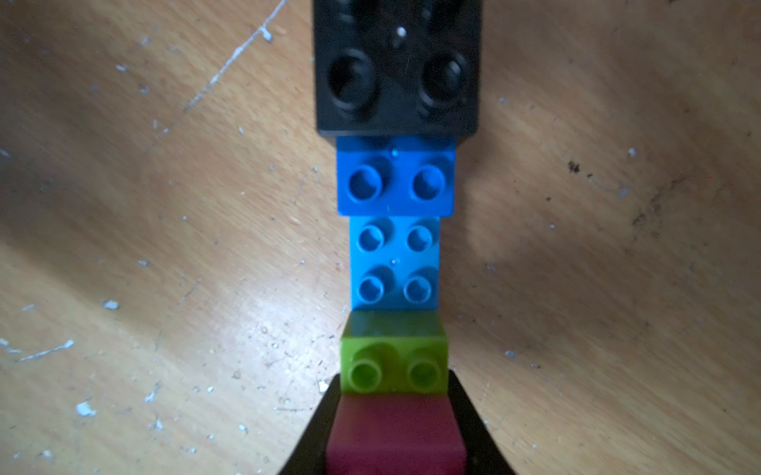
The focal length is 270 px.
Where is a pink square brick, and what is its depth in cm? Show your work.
Location: (418, 434)
Opposite edges: (330, 434), (460, 434)
Size in the image = 460 − 330 = 130 px
Actual size ≈ 3.0 cm
Distance from the camera = focal length × actual size ÷ size in the image = 270 × 3.0 ÷ 130 = 6.2 cm
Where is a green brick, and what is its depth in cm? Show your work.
Location: (394, 345)
Opposite edges: (340, 351), (447, 352)
Size in the image = √((447 − 340)² + (352 − 351)²) = 107 px
Actual size ≈ 2.8 cm
Distance from the camera = focal length × actual size ÷ size in the image = 270 × 2.8 ÷ 107 = 7.1 cm
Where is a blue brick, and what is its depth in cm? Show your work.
Location: (394, 243)
Opposite edges: (350, 263), (438, 263)
Size in the image = 438 − 350 = 88 px
Actual size ≈ 2.8 cm
Distance from the camera = focal length × actual size ÷ size in the image = 270 × 2.8 ÷ 88 = 8.6 cm
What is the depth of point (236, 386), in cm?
12.4
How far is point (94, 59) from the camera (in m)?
0.109
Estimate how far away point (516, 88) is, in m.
0.104
